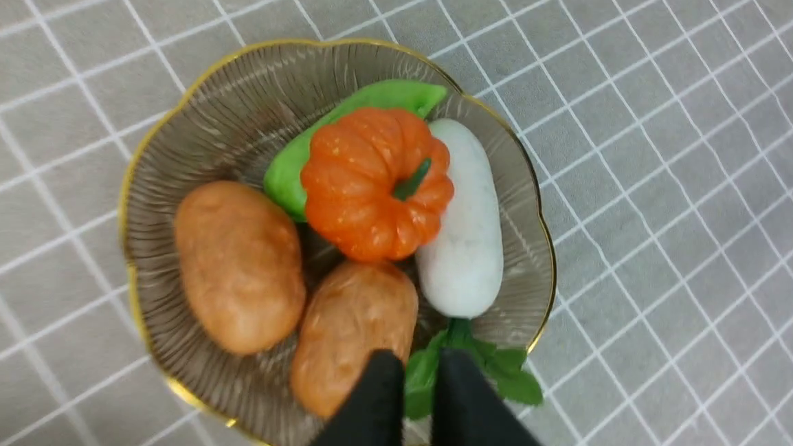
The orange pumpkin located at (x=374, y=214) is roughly 7.2 centimetres across.
